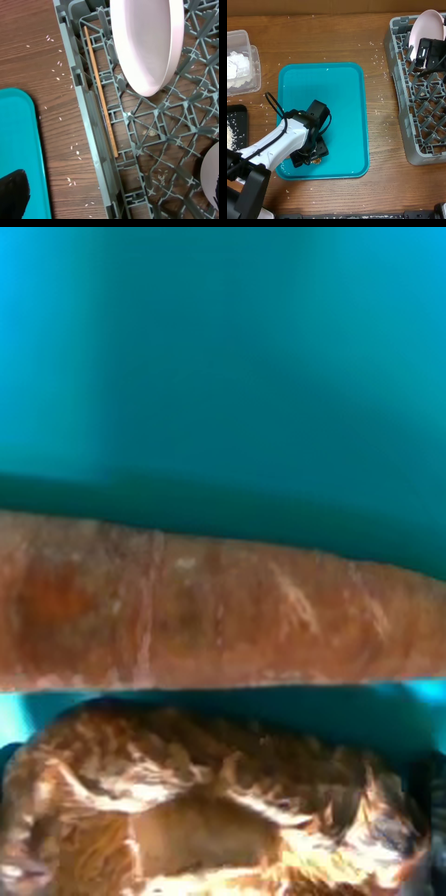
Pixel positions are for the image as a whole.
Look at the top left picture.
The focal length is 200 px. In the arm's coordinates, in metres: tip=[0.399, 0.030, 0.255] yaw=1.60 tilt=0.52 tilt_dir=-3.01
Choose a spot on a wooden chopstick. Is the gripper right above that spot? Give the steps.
Wooden chopstick: pixel (104, 105)
Where the gripper would land: (131, 142)
Error right in the picture ≈ -0.046 m
Error up in the picture ≈ 0.062 m
Picture right, in the arm's axes = (cos(yaw), sin(yaw)) = (cos(1.60), sin(1.60)) = (-0.029, 1.000)
Picture up, in the arm's axes = (-sin(yaw), cos(yaw)) = (-1.000, -0.029)
Move = error right × picture right + error up × picture up = -0.046 × (-0.029, 1.000) + 0.062 × (-1.000, -0.029) = (-0.061, -0.048) m
Target = tip + move = (0.399, 0.030) + (-0.061, -0.048) = (0.338, -0.018) m
Length of the move = √((-0.061)² + (-0.048)²) = 0.078 m
Lined up (within 0.02 m)? 0.078 ≥ 0.02, so no
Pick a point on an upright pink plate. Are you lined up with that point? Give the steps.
Upright pink plate: pixel (146, 42)
Where the gripper would land: (131, 142)
Error right in the picture ≈ 0.022 m
Error up in the picture ≈ 0.143 m
Picture right, in the arm's axes = (cos(yaw), sin(yaw)) = (cos(1.60), sin(1.60)) = (-0.029, 1.000)
Picture up, in the arm's axes = (-sin(yaw), cos(yaw)) = (-1.000, -0.029)
Move = error right × picture right + error up × picture up = 0.022 × (-0.029, 1.000) + 0.143 × (-1.000, -0.029) = (-0.144, 0.018) m
Target = tip + move = (0.399, 0.030) + (-0.144, 0.018) = (0.255, 0.048) m
Length of the move = √((-0.144)² + 0.018²) = 0.145 m
Lined up (within 0.02 m)? 0.145 ≥ 0.02, so no
